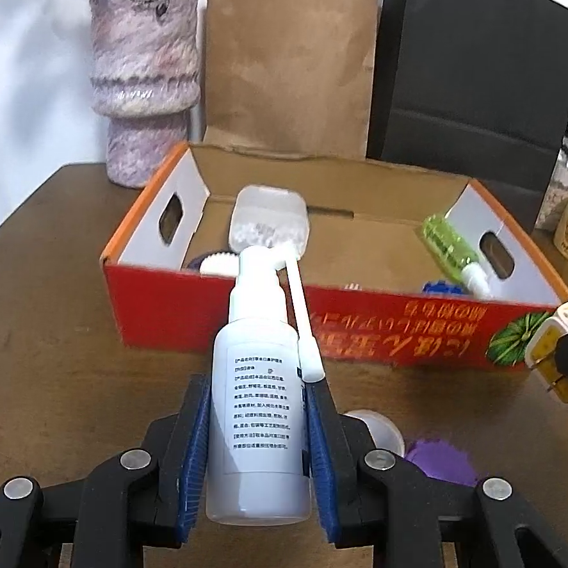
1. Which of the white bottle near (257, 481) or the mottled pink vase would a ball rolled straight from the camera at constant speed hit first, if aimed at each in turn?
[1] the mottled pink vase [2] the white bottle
[2] the white bottle
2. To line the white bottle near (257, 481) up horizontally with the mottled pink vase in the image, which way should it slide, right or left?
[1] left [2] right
[1] left
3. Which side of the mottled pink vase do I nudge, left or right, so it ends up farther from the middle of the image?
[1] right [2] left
[1] right
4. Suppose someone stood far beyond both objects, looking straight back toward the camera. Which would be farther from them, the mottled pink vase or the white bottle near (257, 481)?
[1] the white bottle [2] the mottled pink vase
[1] the white bottle
